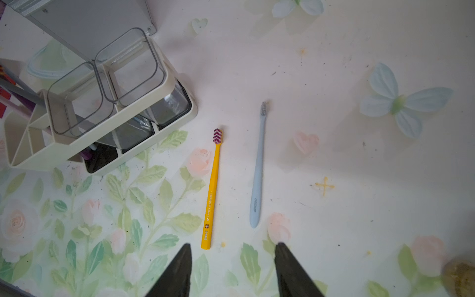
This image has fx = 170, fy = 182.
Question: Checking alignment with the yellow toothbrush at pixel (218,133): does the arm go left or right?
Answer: Left

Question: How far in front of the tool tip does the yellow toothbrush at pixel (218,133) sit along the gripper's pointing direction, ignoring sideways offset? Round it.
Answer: 0.20 metres

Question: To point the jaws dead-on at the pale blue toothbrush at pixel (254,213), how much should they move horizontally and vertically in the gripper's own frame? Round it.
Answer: Right: 0.03 metres; down: 0.10 metres

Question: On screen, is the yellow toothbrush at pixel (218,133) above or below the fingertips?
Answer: Above

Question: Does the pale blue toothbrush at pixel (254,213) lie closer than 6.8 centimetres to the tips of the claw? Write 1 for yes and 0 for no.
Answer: 0

